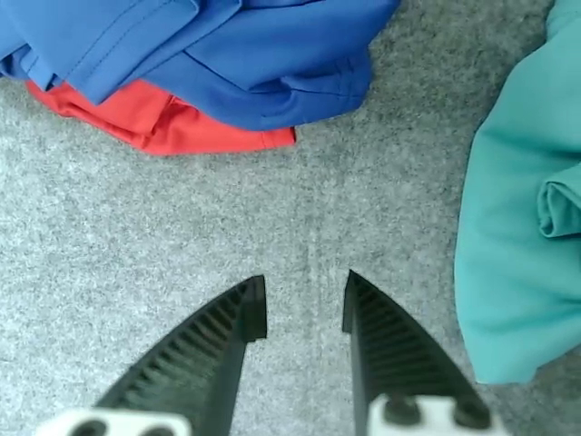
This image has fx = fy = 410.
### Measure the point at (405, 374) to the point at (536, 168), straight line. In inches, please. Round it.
approximately 7 inches

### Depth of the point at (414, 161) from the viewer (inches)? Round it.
approximately 9 inches

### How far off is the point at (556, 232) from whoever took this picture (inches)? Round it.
approximately 8 inches

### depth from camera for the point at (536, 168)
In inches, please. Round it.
approximately 8 inches

